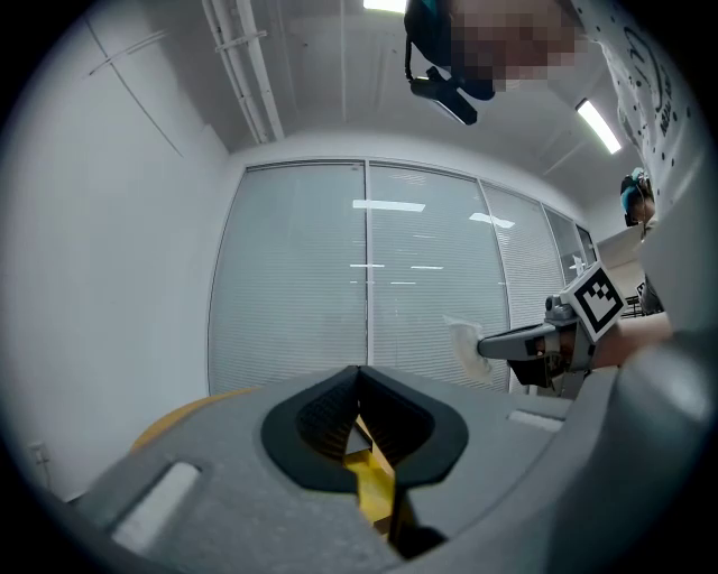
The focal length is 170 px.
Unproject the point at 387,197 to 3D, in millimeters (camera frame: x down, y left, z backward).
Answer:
(-672, -214, -1211)

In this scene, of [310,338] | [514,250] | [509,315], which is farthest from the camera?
[514,250]

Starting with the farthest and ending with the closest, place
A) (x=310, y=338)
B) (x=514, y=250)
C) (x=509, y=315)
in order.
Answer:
(x=514, y=250) > (x=509, y=315) > (x=310, y=338)

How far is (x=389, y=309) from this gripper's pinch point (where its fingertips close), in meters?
0.94

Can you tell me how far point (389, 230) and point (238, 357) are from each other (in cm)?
133.1

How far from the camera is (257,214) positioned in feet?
3.69

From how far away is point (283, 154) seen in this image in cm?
126.1

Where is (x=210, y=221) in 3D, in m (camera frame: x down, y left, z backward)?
(-0.516, 1.213, -1.061)

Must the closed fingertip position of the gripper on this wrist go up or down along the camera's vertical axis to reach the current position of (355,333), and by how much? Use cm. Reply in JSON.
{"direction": "down", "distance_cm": 24.1}

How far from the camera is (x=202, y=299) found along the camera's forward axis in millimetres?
927

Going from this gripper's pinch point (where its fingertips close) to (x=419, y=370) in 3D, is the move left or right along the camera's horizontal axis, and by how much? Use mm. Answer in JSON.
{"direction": "right", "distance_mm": 363}

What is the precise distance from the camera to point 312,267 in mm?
1062

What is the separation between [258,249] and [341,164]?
39.04 inches

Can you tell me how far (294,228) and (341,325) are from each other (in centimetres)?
74.5

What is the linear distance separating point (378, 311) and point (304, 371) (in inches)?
22.88

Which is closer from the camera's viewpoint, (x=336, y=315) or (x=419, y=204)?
(x=336, y=315)

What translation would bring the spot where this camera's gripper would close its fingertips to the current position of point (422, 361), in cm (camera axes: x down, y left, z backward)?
(43.2, -38.6, -86.7)

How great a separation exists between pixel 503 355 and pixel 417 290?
36.70 inches

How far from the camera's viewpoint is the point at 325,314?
3.296 feet

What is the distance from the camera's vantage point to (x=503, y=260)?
1.17 metres

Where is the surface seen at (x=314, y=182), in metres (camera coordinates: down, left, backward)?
(-0.828, 0.363, -1.216)

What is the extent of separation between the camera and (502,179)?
56.16 inches

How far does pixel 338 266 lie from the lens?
3.527 ft

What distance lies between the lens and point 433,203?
1.23 metres

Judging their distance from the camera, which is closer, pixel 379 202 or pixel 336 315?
pixel 336 315

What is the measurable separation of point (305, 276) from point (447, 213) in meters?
1.19

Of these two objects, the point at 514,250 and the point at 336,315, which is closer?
the point at 336,315
